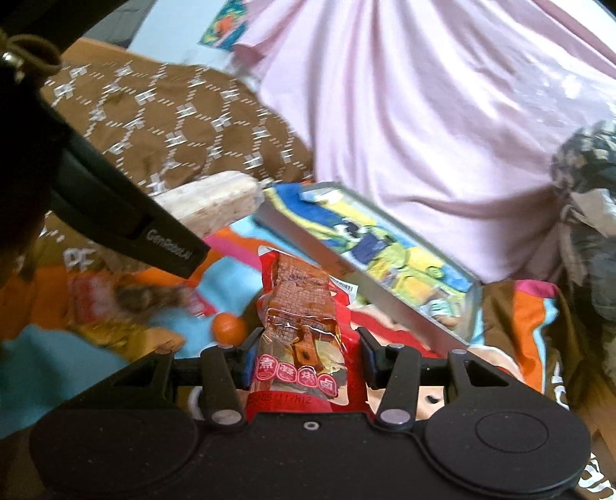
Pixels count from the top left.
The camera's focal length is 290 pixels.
Input: Tell me the distance between point (198, 286) and point (287, 201). (in centimeters)
Output: roughly 22.5cm
Input: Depth to point (127, 185), please. (in centimeters)
Output: roughly 7.5cm
Input: Which of these is closer to the viewer: point (485, 346) or point (549, 255)?
Output: point (485, 346)
Input: Which one is closer to the lens, point (108, 396) or point (198, 286), in this image?
Output: point (108, 396)
Input: What depth does the camera see point (287, 201) at in centimeters?
Output: roughly 45.9cm
Input: How much distance lies between point (419, 120) and point (127, 185), point to point in centimeters?
Output: roughly 60.2cm
